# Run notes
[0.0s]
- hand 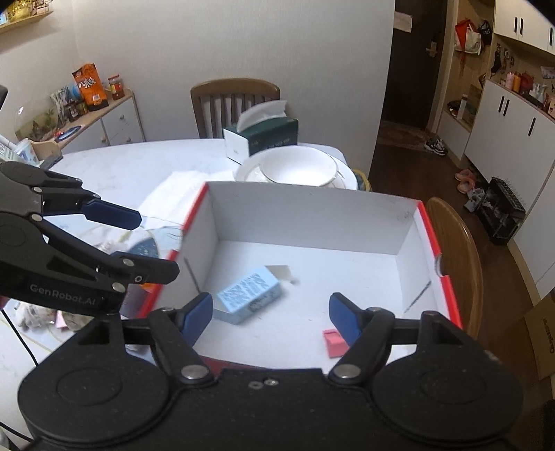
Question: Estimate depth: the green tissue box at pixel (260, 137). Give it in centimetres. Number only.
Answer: 48.9

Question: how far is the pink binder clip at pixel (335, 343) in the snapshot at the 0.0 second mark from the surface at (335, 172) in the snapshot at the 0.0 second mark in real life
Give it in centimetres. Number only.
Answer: 23.4

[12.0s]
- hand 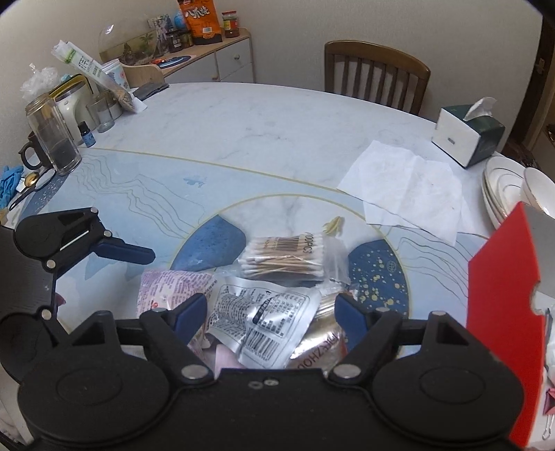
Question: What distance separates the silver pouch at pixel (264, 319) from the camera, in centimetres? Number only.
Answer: 16.9

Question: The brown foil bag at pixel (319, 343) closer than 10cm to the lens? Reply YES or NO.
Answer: NO

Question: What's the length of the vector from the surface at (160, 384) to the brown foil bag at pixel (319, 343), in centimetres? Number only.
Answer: 12.7

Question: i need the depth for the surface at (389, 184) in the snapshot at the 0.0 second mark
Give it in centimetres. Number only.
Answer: 176.1

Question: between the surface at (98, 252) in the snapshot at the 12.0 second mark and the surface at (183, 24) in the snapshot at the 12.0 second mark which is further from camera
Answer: surface at (183, 24) in the snapshot at the 12.0 second mark

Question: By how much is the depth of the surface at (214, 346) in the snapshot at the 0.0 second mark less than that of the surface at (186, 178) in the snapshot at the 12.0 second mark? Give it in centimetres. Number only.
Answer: 6.7

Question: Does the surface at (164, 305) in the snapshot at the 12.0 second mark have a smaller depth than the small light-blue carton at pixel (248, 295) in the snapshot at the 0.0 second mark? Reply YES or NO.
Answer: YES

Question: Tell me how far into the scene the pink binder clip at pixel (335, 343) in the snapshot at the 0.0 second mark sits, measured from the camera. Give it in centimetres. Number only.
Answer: 25.4

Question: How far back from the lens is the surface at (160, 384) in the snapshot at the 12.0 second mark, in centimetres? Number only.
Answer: 4.8

